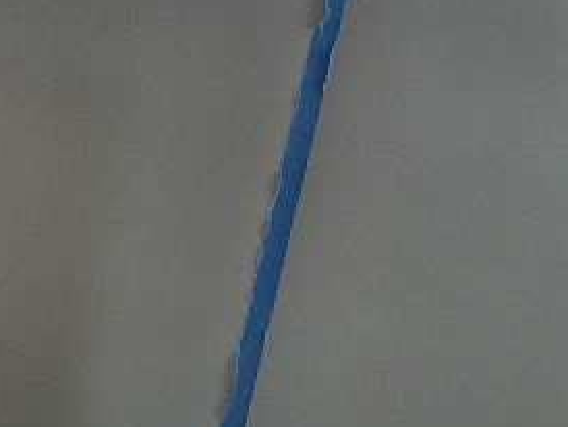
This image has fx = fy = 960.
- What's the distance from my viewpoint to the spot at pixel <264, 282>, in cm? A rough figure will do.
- about 38 cm
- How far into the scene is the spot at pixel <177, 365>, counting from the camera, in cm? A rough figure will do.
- about 39 cm
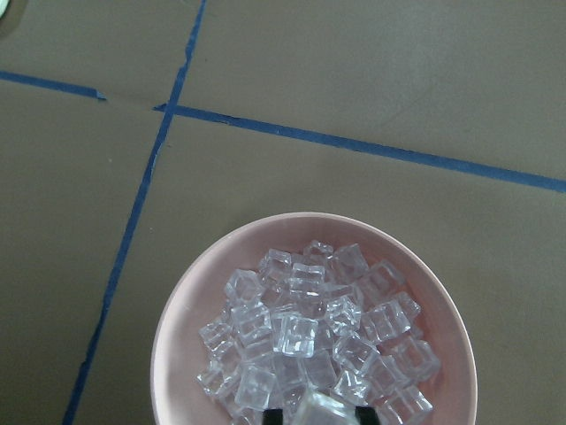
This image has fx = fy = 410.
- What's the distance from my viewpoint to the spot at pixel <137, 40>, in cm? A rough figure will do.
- about 44 cm
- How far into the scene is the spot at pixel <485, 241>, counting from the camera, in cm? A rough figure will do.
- about 34 cm
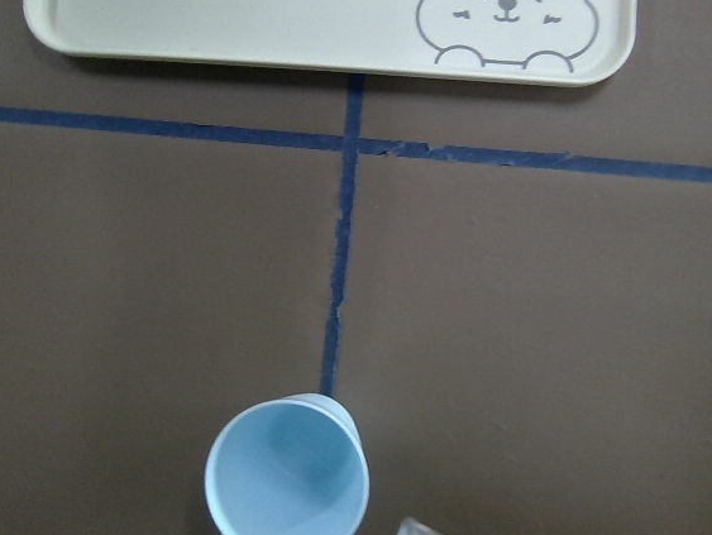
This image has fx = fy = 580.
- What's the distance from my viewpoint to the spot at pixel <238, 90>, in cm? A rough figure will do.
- about 37 cm
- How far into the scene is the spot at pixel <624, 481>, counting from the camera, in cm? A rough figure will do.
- about 34 cm
